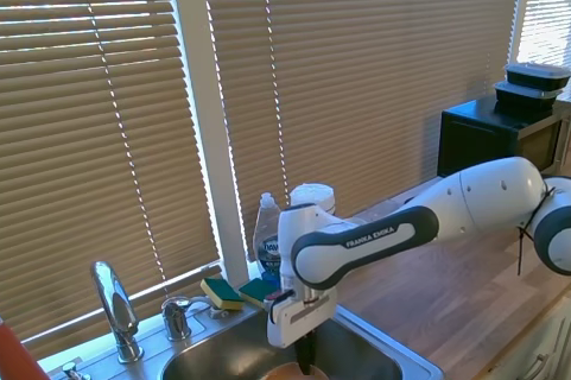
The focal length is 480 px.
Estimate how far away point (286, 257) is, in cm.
90.4
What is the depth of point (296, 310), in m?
0.912
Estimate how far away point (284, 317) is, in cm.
88.0
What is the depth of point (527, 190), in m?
0.722
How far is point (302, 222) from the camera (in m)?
0.884
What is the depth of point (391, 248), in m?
0.761
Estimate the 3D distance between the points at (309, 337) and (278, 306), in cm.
12.9
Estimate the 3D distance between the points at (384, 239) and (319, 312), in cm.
29.8
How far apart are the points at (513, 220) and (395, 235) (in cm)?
19.4
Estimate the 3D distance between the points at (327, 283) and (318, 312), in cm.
20.6
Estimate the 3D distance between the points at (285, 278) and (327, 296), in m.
0.131
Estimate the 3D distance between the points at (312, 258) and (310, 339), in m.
0.261
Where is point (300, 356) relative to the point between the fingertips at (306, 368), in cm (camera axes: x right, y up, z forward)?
-1.0, 2.9, -1.9
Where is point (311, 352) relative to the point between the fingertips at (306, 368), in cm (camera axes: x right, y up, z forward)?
1.1, 3.7, -0.9
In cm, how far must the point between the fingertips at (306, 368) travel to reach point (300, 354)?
4.2
